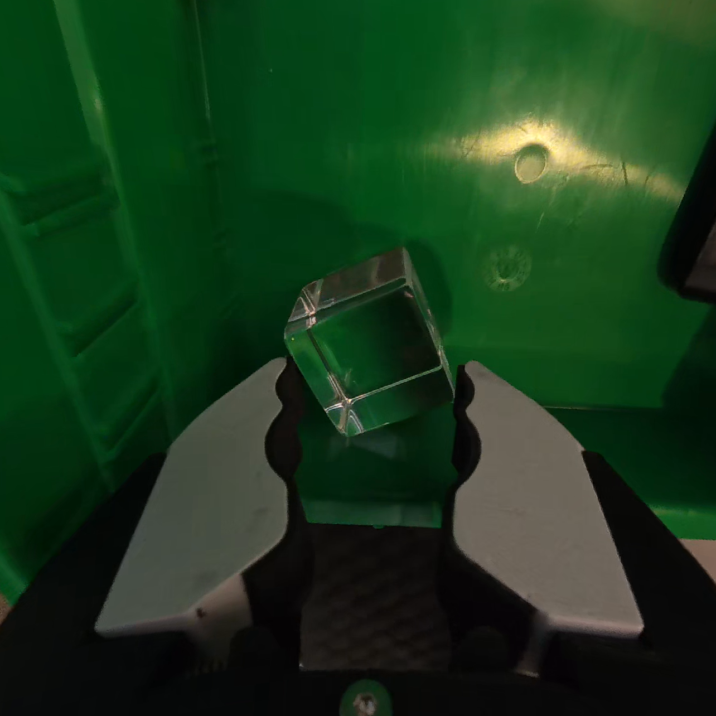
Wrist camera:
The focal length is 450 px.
**Question:** Report the depth value at the green bin at pixel (367, 62). No need to be exact.
**Answer:** 12 cm

**Question:** Report the depth value at the spot at pixel (489, 10). No need to be exact.
**Answer:** 12 cm

**Question:** Report the depth value at the spot at pixel (27, 571). No need to be exact.
**Answer:** 8 cm

**Question:** Report the depth value at the spot at pixel (280, 279). No need to be exact.
**Answer:** 15 cm

**Question:** Report the depth value at the spot at pixel (644, 289). No need to be exact.
**Answer:** 15 cm

**Question:** Report the depth value at the spot at pixel (666, 559). No need to be exact.
**Answer:** 7 cm

**Question:** please estimate depth for the spot at pixel (233, 222)
No need to be exact.
**Answer:** 14 cm

